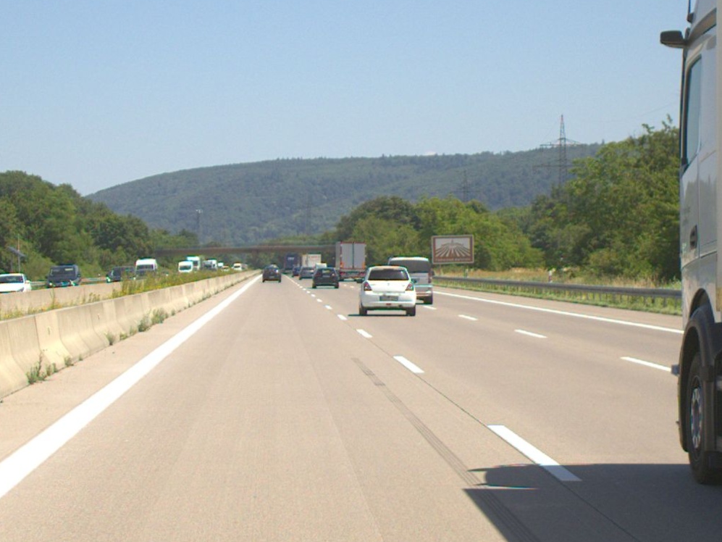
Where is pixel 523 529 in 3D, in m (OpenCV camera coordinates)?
(0.94, 1.48, 14.34)

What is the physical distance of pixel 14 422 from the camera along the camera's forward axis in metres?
23.4

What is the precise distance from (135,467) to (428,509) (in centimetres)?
384

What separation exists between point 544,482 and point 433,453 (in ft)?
7.77

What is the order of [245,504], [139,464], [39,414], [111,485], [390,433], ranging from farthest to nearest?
[39,414], [390,433], [139,464], [111,485], [245,504]

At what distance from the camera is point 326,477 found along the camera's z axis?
1766cm

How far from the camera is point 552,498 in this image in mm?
16187

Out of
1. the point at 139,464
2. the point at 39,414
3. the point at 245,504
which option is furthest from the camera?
the point at 39,414

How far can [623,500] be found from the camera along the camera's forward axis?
1610cm

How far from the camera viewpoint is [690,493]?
16.8 meters

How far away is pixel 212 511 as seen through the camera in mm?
15191

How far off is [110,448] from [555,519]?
6167 millimetres

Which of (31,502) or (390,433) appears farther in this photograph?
(390,433)

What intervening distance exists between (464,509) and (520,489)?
155 cm

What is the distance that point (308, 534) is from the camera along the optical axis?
14.0 m

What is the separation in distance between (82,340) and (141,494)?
71.1 feet

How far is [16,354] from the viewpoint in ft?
95.3

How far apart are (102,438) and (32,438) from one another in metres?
0.60

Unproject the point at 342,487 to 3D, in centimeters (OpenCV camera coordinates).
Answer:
(-12, 147, 1694)

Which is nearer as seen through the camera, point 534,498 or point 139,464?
point 534,498

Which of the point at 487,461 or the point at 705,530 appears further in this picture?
the point at 487,461

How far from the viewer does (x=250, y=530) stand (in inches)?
555

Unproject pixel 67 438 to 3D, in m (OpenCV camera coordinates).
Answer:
(-2.52, 1.43, 21.29)
